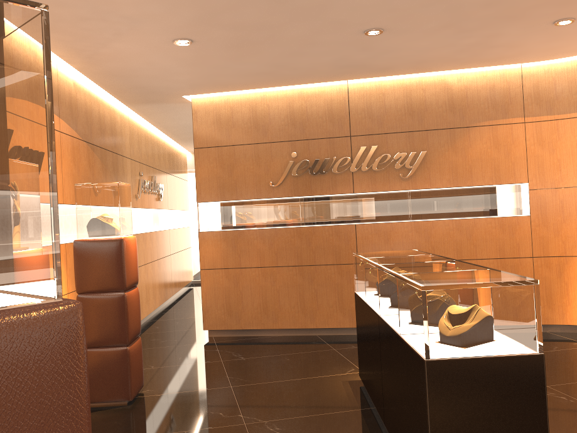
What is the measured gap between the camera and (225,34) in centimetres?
509

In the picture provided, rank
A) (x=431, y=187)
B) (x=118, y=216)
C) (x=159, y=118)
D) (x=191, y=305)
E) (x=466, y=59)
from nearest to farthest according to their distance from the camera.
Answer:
(x=118, y=216), (x=466, y=59), (x=431, y=187), (x=159, y=118), (x=191, y=305)

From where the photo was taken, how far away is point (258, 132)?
24.5ft

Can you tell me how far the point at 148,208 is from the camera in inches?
374

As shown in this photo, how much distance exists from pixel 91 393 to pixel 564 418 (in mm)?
3880

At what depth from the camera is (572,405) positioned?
4.46 metres

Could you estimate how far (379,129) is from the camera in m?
7.22

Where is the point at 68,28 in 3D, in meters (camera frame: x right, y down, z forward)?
(-1.88, -1.61, 4.70)

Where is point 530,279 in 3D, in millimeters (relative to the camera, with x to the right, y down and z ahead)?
(1230, 322, 2866)

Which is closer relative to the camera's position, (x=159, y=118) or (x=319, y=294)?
(x=319, y=294)

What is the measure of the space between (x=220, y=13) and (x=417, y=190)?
3668mm

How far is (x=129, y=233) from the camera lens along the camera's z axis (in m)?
5.27

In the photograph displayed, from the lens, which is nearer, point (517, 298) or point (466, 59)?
point (517, 298)

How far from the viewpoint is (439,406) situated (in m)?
2.84

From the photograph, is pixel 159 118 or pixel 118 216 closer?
pixel 118 216

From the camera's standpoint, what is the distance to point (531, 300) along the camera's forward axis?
2856 mm

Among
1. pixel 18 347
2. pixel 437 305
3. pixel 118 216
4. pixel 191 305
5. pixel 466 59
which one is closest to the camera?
pixel 18 347

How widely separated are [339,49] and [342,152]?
1.77 metres

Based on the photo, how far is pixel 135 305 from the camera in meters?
5.17

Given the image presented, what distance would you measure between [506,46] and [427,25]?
1360 millimetres

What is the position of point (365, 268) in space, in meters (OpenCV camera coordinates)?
(0.64, 0.43, 4.61)

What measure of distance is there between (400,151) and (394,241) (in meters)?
1.17

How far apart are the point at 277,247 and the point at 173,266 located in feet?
15.3
